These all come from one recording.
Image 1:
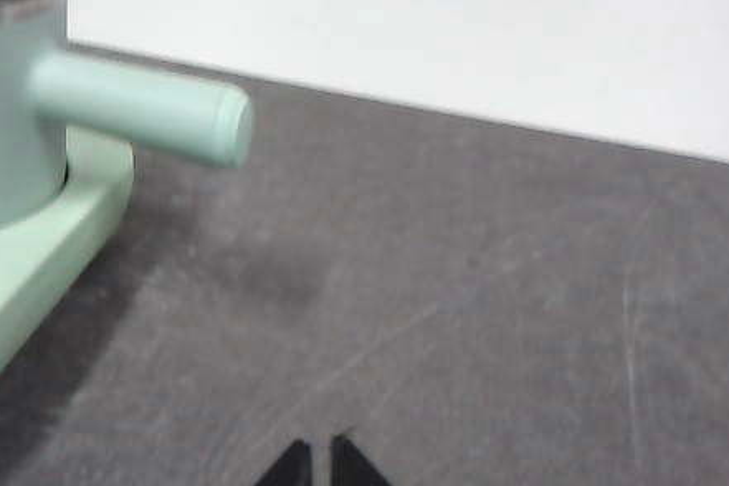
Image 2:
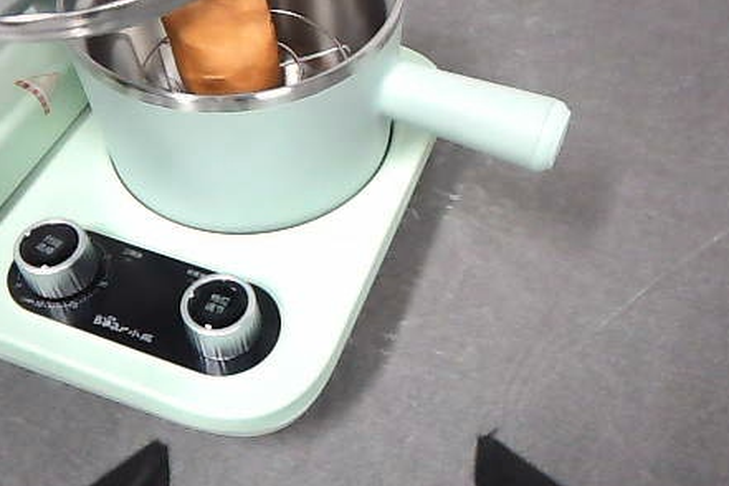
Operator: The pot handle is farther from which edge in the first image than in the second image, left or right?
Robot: Right
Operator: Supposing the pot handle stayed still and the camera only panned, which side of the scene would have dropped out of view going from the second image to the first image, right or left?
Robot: Left
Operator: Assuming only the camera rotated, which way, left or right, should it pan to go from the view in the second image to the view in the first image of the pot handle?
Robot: Right
